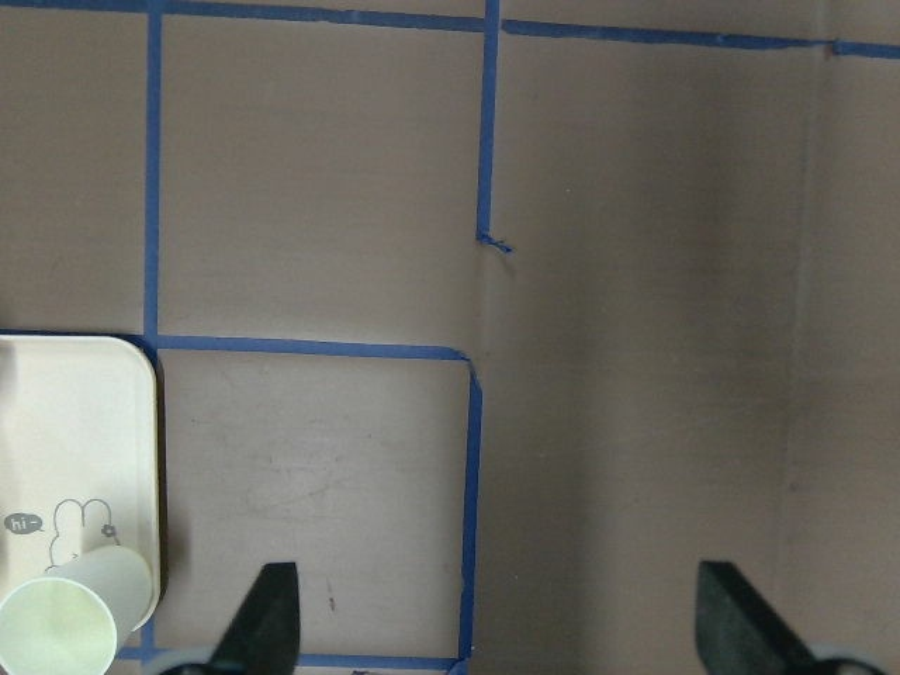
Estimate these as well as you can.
Input: Camera-to-white cup seen at (66, 622) range?
Output: 43.4 centimeters
Input: In which direction and by how much should the end effector translate sideways to align with the white cup seen at (66, 622)?
Output: 27.2 centimeters left
Input: How big a vertical shift, in the end effector's frame, aims the gripper at the white cup seen at (66, 622)?
Output: 16.0 centimeters down
